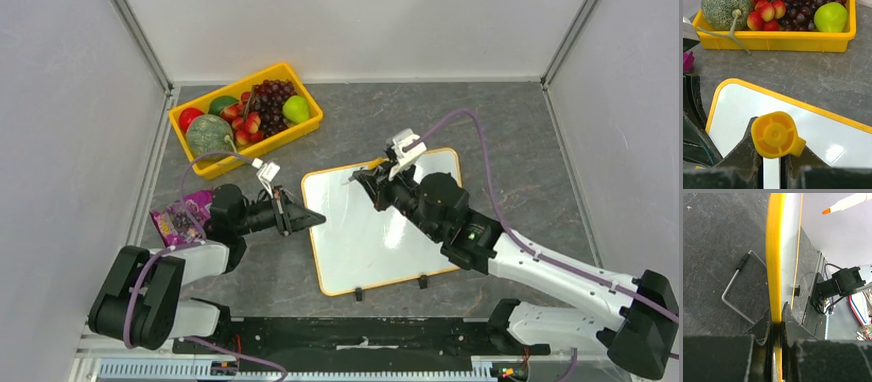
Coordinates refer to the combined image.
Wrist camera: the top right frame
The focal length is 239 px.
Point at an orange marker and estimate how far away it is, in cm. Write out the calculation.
Pixel: (775, 136)
Edge pixels: (751, 136), (798, 132)
Size in the image = sqrt((798 - 751)**2 + (136 - 132)**2) = 47 px
Actual size ~ 1.7 cm
Distance from the camera = focal length * actual size / size in the image = 239 * 1.7 / 47 = 8.6 cm
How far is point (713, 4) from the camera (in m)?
0.519
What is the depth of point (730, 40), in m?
0.541
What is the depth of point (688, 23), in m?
0.279
